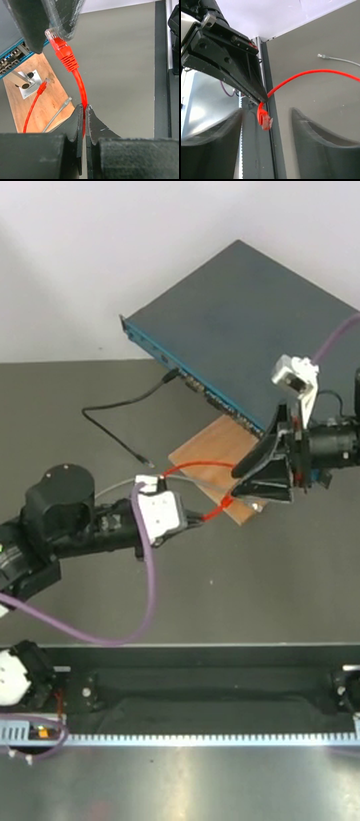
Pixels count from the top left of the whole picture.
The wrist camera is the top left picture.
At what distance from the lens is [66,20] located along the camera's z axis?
106 millimetres

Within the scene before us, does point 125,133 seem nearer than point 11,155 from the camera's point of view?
No

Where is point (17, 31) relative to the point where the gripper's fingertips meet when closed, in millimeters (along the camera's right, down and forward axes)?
(-125, -125, 106)

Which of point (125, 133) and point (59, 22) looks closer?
point (59, 22)

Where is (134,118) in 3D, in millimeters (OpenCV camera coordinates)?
(130, 85, 431)

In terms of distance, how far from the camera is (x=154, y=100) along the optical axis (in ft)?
1.443

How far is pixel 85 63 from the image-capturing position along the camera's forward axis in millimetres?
569

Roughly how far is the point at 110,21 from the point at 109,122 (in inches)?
17.24

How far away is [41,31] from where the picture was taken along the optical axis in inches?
5.74

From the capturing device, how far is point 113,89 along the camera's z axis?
488 millimetres

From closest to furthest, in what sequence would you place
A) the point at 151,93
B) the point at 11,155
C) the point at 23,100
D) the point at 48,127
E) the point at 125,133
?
1. the point at 11,155
2. the point at 125,133
3. the point at 151,93
4. the point at 48,127
5. the point at 23,100

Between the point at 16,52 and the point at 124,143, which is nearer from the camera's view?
the point at 124,143

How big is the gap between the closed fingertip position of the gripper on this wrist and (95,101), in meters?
0.340

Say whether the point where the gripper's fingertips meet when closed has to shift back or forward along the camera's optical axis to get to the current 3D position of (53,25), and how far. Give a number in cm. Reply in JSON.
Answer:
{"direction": "back", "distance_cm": 4.2}

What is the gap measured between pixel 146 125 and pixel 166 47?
11.10 inches

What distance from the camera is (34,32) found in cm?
14.0

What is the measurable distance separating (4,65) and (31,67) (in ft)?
1.291

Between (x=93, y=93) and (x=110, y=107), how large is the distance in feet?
0.262

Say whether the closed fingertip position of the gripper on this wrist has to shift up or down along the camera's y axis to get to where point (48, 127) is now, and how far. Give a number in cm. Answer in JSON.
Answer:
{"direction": "down", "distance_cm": 10.9}

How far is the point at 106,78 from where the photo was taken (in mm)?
512

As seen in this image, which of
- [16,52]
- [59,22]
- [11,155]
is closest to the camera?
[11,155]

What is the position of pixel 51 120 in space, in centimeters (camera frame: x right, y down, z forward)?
(-12.8, 10.3, 48.5)

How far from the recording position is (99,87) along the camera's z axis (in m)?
0.506

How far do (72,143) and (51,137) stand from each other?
1.1cm

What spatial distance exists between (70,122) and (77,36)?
61.1 cm

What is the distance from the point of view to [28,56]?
28.0 cm

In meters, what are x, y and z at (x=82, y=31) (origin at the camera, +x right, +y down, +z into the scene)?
(-0.032, -0.259, 0.652)
